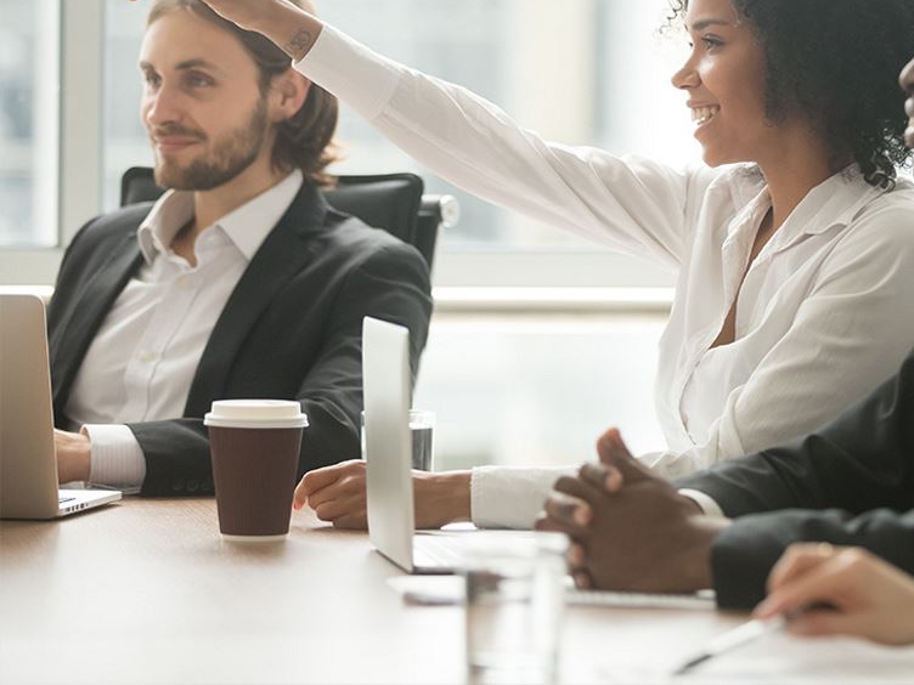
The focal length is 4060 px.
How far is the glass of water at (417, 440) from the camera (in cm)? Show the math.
Opposite edges: (360, 440), (433, 440)
True span ≈ 6.9 cm
Span in pixels = 433 − 360 = 73 px
Depth = focal length × true span / span in pixels = 4060 × 6.9 / 73 = 383.8 cm
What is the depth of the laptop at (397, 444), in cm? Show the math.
Opposite edges: (365, 318), (502, 542)
True span ≈ 22.6 cm
Span in pixels = √((502 − 365)² + (542 − 318)²) = 263 px
Depth = focal length × true span / span in pixels = 4060 × 22.6 / 263 = 348.9 cm
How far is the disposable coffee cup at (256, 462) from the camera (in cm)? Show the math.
Opposite edges: (256, 399), (256, 541)
True span ≈ 12.7 cm
Span in pixels = 541 − 399 = 142 px
Depth = focal length × true span / span in pixels = 4060 × 12.7 / 142 = 363.1 cm
